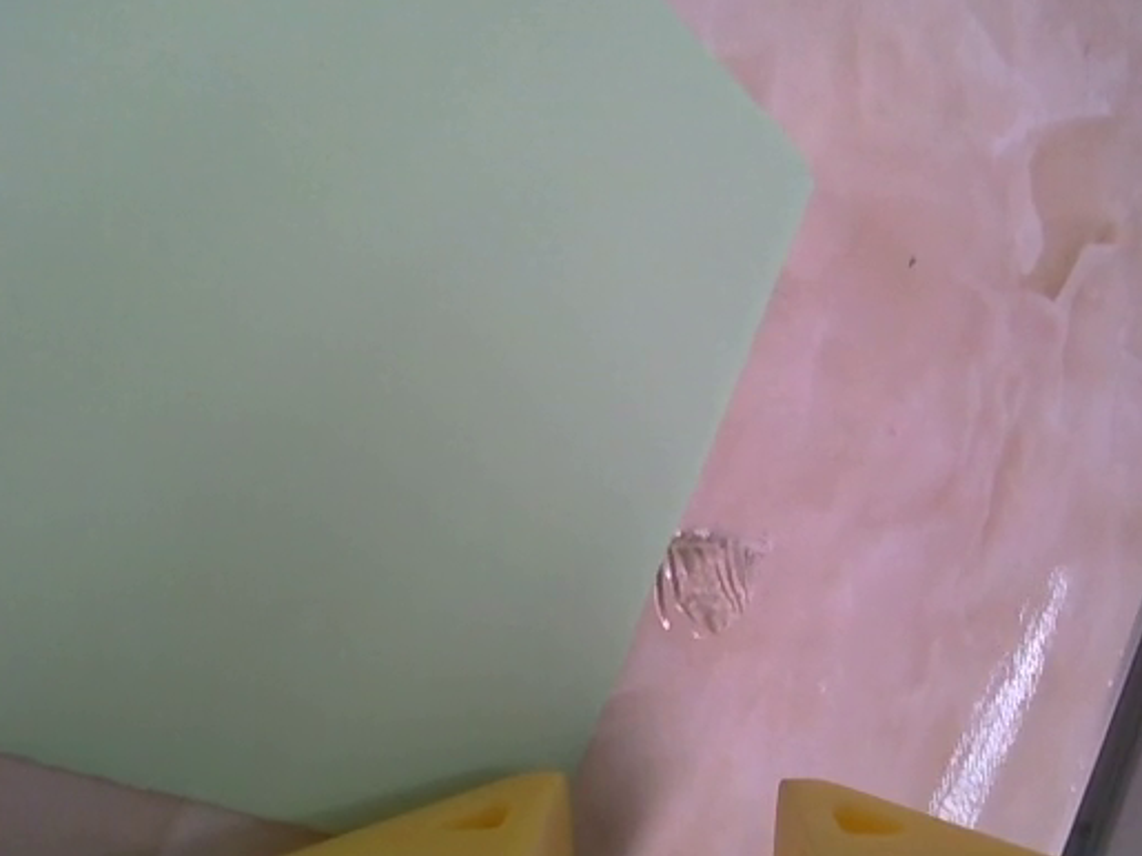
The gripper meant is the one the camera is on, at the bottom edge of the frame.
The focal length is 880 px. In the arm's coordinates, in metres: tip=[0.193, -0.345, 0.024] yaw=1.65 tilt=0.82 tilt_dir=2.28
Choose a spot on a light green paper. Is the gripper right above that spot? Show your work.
Light green paper: pixel (378, 265)
Where the gripper would land: (613, 792)
Offset right in the image ≈ -0.028 m
Offset up in the image ≈ 0.056 m
Image right, in the arm's axes = (cos(yaw), sin(yaw)) = (cos(1.65), sin(1.65)) = (-0.079, 0.997)
Image up, in the arm's axes = (-sin(yaw), cos(yaw)) = (-0.997, -0.079)
Move = offset right × image right + offset up × image up = -0.028 × (-0.079, 0.997) + 0.056 × (-0.997, -0.079) = (-0.054, -0.032) m
New position = tip + move = (0.193, -0.345) + (-0.054, -0.032) = (0.139, -0.377) m
Length of the move = √((-0.054)² + (-0.032)²) = 0.063 m
Lined up (within 0.02 m)? 0.063 ≥ 0.02, so no
